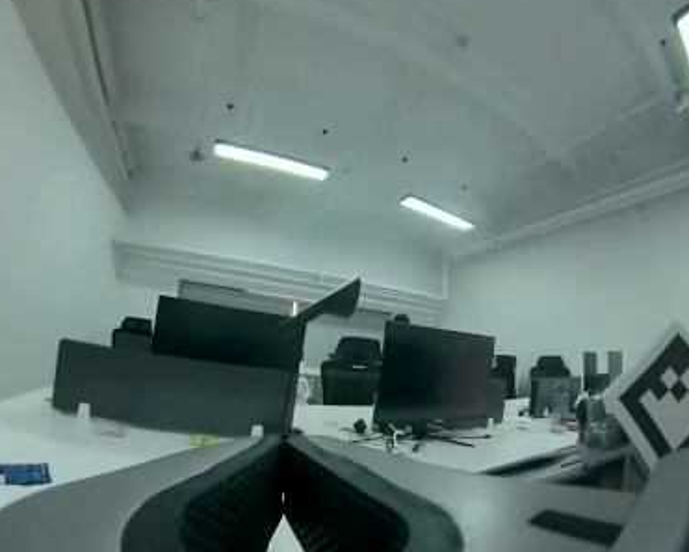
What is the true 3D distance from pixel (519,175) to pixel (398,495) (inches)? 176.7 in.
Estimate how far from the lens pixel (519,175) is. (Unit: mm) 3593 mm.
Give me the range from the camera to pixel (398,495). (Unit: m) 0.062 m.
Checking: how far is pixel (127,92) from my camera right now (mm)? 2229 mm.
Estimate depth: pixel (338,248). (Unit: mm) 4358 mm.
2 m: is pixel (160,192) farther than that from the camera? Yes.
